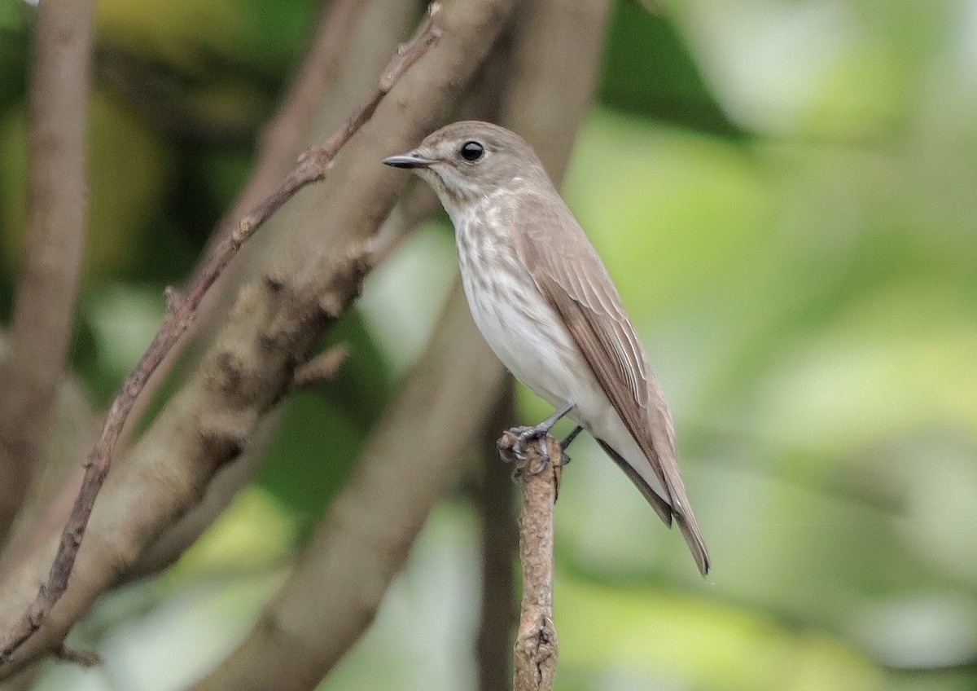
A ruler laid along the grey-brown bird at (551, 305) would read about 127 mm.
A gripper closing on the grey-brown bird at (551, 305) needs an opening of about 34 mm.
